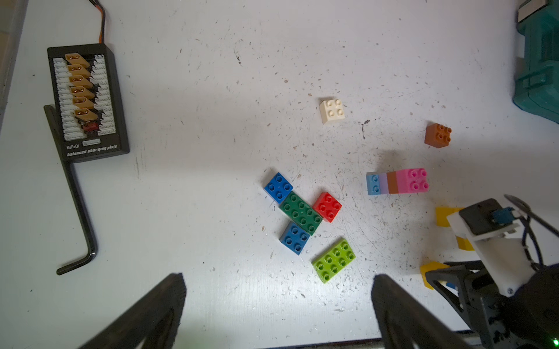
Which way — right or left — should the gripper move to back off from the lime brick at 334,259?
left
In the camera view, which horizontal direction from the green brick at 299,213 is the gripper in?
left
